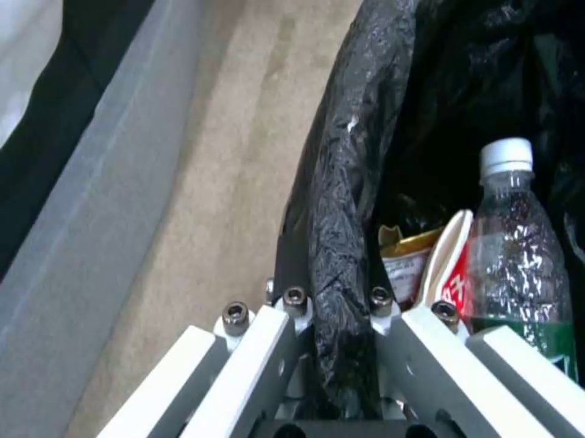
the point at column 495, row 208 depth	19.5 centimetres.
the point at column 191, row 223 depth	56.3 centimetres.
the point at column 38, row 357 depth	35.8 centimetres.
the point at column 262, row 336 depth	8.3 centimetres.
